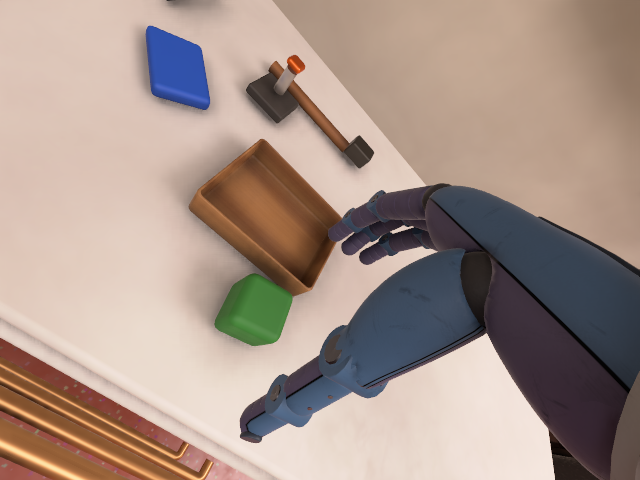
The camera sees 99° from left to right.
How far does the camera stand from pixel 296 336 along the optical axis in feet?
0.985

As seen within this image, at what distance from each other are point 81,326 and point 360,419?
0.285 metres

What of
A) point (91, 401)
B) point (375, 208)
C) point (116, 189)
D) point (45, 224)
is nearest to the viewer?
point (375, 208)

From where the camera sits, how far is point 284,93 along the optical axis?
40.3 centimetres

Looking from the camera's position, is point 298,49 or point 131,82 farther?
point 298,49

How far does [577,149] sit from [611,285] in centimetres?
112.0

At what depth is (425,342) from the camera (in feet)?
0.270

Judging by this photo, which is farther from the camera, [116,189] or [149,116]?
[149,116]

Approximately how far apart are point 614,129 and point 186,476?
139.1 centimetres

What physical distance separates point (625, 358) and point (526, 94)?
1042 mm

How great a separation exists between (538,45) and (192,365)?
105.5cm

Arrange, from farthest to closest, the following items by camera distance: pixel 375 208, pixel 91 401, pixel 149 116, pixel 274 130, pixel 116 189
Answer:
pixel 91 401
pixel 274 130
pixel 149 116
pixel 116 189
pixel 375 208

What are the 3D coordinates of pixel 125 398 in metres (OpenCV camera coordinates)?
(-0.168, 0.137, 0.237)

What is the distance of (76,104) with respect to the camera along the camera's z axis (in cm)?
24.7

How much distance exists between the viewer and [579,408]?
0.170 feet

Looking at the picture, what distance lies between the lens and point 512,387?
557 millimetres

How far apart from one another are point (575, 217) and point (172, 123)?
50.29 inches

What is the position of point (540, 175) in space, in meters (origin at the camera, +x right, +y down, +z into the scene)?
(0.754, -0.220, 0.935)

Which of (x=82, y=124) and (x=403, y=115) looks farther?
(x=403, y=115)

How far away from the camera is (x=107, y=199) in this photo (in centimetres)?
23.6

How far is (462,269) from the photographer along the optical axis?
80 mm

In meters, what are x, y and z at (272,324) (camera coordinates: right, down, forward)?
(-0.041, 0.072, 0.234)

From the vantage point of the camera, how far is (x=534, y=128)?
2.800 feet
